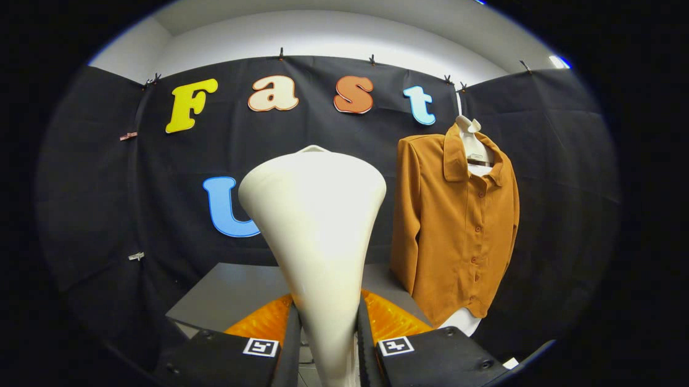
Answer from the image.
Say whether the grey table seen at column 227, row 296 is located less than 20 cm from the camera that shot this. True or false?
false
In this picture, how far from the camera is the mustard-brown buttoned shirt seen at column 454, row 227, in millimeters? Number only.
434
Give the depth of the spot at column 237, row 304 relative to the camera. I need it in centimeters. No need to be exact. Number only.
34
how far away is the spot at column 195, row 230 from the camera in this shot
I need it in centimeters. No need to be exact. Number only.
75
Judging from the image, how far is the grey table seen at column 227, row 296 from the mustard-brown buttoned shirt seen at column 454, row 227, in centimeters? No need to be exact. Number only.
59
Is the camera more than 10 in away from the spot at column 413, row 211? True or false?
true
